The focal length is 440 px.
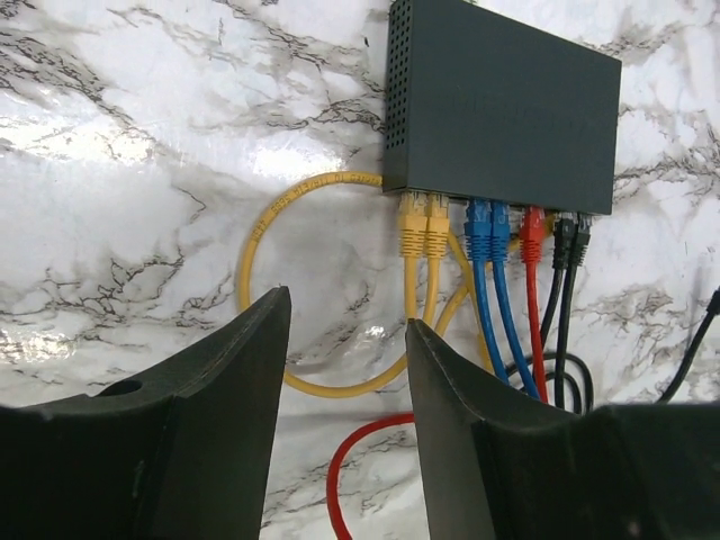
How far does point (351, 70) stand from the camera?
0.751 ft

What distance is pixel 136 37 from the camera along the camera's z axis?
0.186m

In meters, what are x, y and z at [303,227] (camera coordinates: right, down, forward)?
(-0.031, -0.025, 0.232)

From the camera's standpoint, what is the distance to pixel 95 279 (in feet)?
0.639

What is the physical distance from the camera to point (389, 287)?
0.262 meters

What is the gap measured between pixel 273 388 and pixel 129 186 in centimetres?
12.3

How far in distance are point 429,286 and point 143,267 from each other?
14.9 cm

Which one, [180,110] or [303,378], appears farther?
[303,378]

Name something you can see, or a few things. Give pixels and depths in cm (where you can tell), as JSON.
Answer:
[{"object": "table", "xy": [135, 203], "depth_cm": 19.7}, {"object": "switch", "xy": [505, 101], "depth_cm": 24.2}, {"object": "yellow cable", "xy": [244, 269]}]

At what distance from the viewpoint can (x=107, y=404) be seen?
0.223 feet

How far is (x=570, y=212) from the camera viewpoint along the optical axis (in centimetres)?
27.9

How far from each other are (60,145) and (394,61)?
159 mm

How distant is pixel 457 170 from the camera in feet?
0.765

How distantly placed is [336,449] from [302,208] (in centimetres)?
14.5

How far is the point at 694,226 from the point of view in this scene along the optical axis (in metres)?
0.389

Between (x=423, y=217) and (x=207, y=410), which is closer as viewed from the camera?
(x=207, y=410)

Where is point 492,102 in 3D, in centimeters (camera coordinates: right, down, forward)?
(7.0, -9.4, 23.8)

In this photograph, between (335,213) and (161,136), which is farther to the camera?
(335,213)
